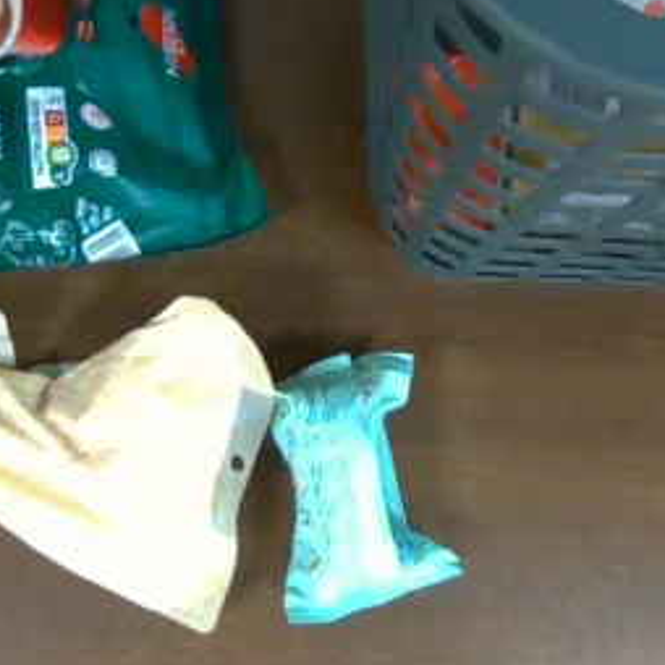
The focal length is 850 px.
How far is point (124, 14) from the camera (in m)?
0.40
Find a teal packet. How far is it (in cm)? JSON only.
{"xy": [365, 561], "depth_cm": 37.6}
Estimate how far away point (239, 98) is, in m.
0.46
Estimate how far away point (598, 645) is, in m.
0.42
